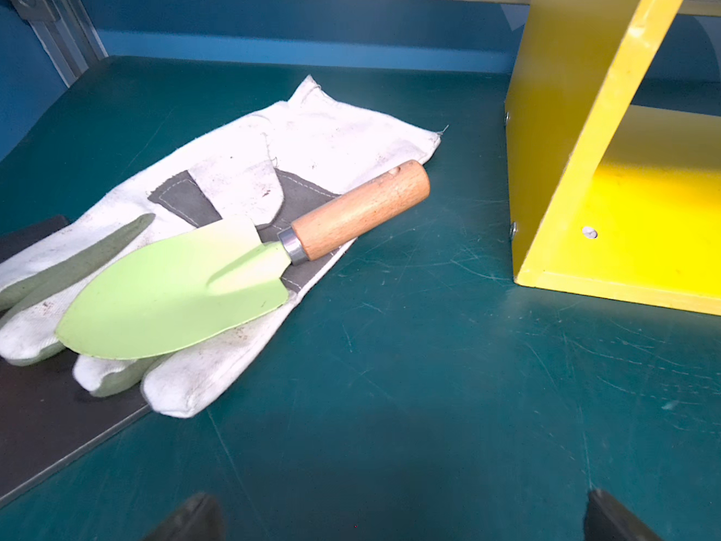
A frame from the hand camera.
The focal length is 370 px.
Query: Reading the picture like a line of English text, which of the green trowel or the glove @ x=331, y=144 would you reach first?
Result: The green trowel.
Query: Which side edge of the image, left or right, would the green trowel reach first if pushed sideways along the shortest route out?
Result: Left.
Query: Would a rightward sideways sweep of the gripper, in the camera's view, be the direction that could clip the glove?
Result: No.
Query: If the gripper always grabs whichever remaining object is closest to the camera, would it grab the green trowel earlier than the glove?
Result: Yes.
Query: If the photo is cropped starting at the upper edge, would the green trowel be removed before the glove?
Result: No.
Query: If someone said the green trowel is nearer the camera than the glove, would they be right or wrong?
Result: Right.
